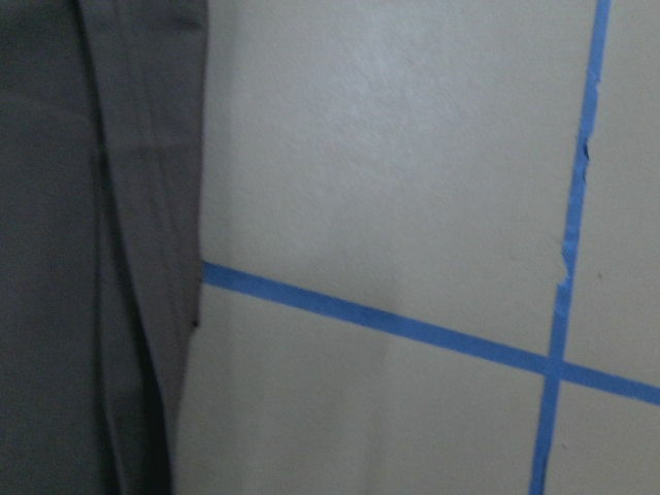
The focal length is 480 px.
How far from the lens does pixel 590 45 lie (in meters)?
0.298

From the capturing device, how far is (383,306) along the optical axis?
23.9 centimetres

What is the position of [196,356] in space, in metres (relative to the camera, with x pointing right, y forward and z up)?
(-0.061, 0.215, -0.050)

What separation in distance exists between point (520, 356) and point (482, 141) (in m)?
0.119

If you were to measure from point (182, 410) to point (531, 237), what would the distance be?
20.1cm

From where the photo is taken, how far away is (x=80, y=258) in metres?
0.207

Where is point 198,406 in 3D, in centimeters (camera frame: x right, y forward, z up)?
(-5.9, 21.2, -7.2)

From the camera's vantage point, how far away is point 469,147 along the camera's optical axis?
0.872 ft

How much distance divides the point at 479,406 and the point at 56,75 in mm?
257

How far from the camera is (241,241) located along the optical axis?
228 millimetres

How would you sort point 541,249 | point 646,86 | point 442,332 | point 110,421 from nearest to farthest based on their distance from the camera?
point 110,421 → point 442,332 → point 541,249 → point 646,86

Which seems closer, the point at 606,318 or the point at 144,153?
the point at 144,153

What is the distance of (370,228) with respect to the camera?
9.63 inches

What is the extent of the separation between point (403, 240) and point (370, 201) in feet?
0.087

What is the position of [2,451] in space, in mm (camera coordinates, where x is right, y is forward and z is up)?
(-133, 191, -83)

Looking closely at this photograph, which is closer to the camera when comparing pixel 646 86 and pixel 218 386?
pixel 218 386

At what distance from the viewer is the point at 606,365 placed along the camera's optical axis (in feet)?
0.868

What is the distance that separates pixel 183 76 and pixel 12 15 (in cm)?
7.8

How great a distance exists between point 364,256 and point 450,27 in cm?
14.6

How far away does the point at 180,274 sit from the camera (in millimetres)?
217

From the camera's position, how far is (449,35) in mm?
274

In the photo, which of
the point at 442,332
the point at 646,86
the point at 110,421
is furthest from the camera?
the point at 646,86
